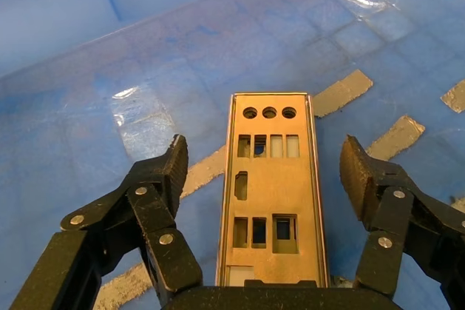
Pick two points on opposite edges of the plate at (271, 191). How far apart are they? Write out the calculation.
Physical size ≈ 4.7 cm
Opposite edges: (224, 189), (318, 189)
Size in pixels = 318 - 224 = 94 px
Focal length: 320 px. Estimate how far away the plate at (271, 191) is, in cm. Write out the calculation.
Depth = focal length · physical size / size in pixels = 320 · 4.7 / 94 = 16.0 cm
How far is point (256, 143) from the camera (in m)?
0.182
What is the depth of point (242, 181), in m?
0.169
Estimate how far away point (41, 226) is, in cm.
17.8
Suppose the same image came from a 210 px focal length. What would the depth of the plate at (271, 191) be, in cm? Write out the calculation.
Depth = focal length · physical size / size in pixels = 210 · 4.7 / 94 = 10.5 cm
